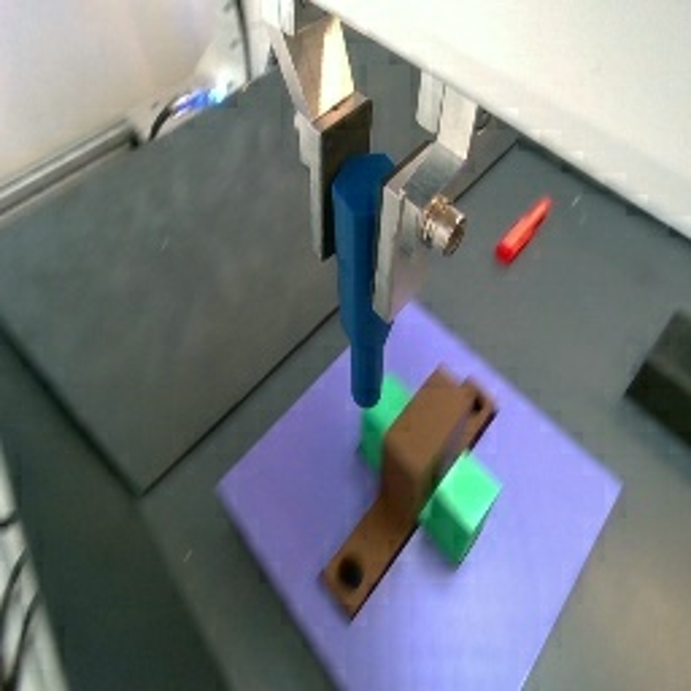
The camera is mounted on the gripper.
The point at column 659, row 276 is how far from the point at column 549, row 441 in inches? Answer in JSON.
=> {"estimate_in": 11.6}
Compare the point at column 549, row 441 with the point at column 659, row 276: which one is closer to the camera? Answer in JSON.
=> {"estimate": "point at column 549, row 441"}
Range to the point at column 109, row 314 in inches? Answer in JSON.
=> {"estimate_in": 14.9}
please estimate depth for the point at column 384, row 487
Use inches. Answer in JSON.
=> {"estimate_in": 12.0}
